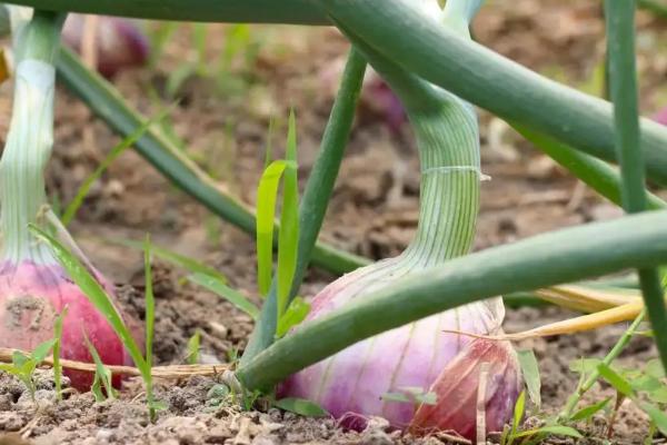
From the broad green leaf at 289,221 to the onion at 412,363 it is 5.2 centimeters.
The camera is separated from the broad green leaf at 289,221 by 52.5 centimeters.
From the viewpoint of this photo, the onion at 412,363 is 51.7 centimeters away.
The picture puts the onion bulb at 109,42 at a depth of 101.4 centimeters.
